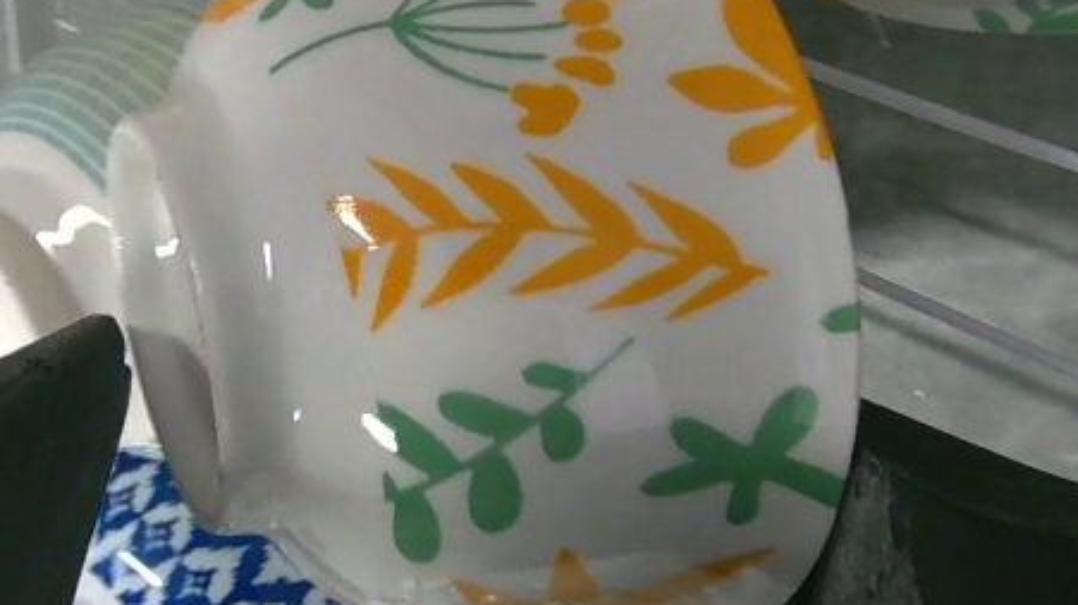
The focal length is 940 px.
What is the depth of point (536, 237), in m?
0.084
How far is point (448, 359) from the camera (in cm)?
8.5
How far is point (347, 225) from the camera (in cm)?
8.8
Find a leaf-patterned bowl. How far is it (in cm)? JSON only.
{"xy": [476, 197], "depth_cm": 8.5}
